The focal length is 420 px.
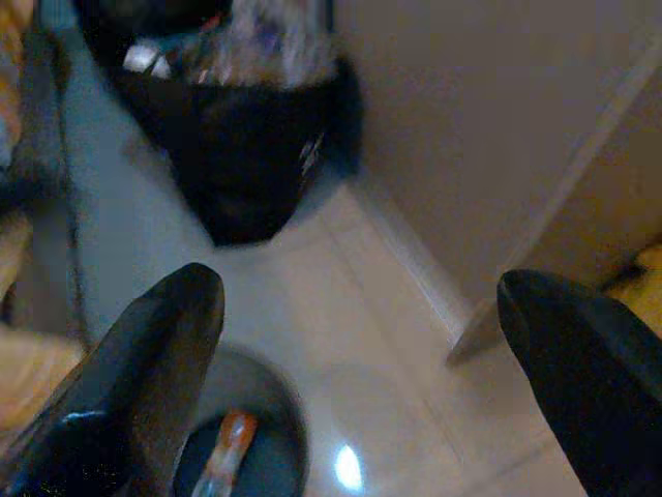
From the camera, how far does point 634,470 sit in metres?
0.064

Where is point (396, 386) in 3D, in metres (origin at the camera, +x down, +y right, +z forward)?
(0.237, 0.111, 0.710)

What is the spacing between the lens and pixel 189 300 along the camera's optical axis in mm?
80

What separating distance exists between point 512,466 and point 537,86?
1.711 feet

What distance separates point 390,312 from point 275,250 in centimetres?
27.4

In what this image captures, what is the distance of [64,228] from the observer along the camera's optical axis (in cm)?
93.1

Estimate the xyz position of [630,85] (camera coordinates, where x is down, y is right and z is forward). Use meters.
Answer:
(-0.121, 0.227, 0.320)

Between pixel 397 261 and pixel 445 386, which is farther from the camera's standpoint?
pixel 397 261

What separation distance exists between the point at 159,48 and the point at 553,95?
743 mm

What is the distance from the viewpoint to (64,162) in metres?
1.085

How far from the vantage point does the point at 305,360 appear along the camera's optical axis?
2.460 feet

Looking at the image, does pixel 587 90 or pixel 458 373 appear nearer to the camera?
pixel 587 90

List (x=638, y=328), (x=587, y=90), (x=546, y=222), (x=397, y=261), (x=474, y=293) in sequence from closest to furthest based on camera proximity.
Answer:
1. (x=638, y=328)
2. (x=587, y=90)
3. (x=546, y=222)
4. (x=474, y=293)
5. (x=397, y=261)

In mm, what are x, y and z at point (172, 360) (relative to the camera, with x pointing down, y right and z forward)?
(19, -26, 69)

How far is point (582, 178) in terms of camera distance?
39.1cm

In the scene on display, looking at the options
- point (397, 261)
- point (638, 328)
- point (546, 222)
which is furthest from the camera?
point (397, 261)

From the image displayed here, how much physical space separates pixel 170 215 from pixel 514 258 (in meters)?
0.749

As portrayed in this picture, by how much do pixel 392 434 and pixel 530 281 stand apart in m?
0.653

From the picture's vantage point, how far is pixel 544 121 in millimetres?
419

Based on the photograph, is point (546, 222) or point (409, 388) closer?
point (546, 222)

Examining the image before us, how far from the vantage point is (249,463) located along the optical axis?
640mm

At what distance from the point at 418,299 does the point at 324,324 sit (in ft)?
0.598

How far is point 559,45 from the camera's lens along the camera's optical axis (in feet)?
1.232
